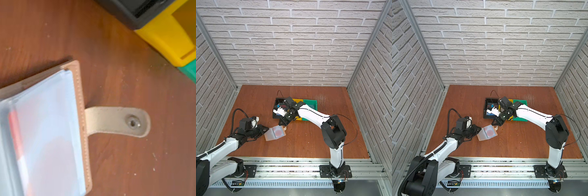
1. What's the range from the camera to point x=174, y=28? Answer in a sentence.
The camera is 0.263 m from point x=174, y=28.
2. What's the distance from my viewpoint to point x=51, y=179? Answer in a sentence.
The camera is 0.180 m from point x=51, y=179.
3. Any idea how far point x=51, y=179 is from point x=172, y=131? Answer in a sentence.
It comes to 0.290 m.
